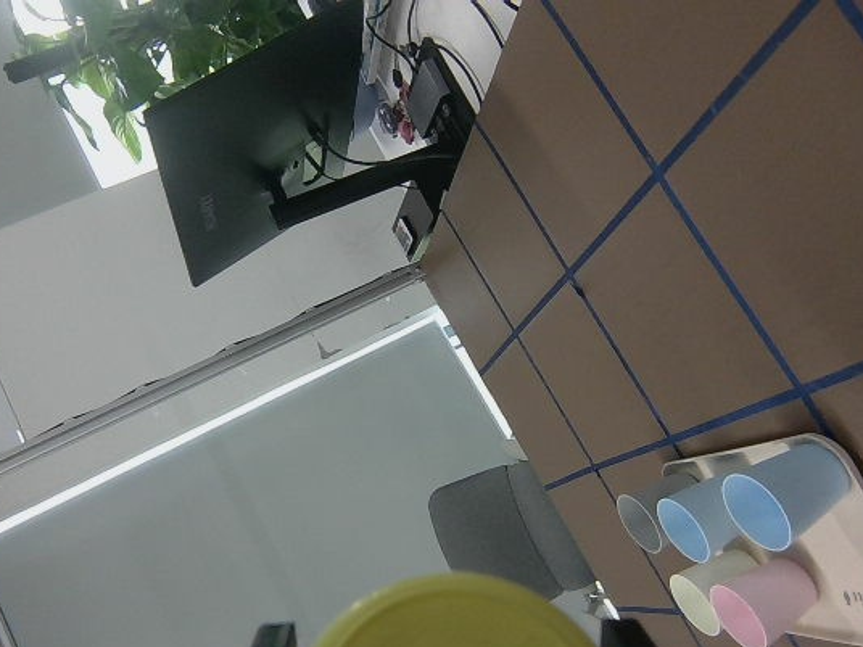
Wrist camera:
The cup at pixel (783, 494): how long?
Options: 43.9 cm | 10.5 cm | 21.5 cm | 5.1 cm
10.5 cm

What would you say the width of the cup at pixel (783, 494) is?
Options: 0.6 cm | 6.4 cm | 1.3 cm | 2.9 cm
6.4 cm

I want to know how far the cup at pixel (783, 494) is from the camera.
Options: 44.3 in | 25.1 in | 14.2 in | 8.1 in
25.1 in

